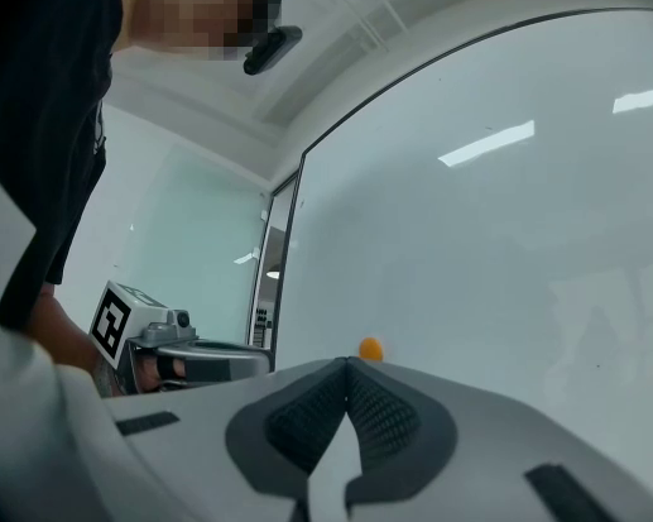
what depth is the spot at (421, 271) at
[millimeters] A rough figure will do. Digits only.
188
I'd like the distance from the camera to the spot at (493, 382). [millimeters] A rough figure will do. Digits only.
107
between the spot at (408, 296) and the spot at (485, 324) which is further from camera
spot at (408, 296)
Determine whether the spot at (207, 121) or the spot at (402, 244) is closer to the camera.
spot at (402, 244)
How far does the spot at (188, 195) lie from the point of view of this shot, in millimeters? A rough figure will do. Digits only.
1218
what is distance between the spot at (188, 195) and the spot at (408, 296)
[millimeters] A rough figure will do. Digits only.
1590
what is distance between the spot at (493, 382) and the spot at (421, 271)
[millimeters] A rough figure will do. Digits only.
127
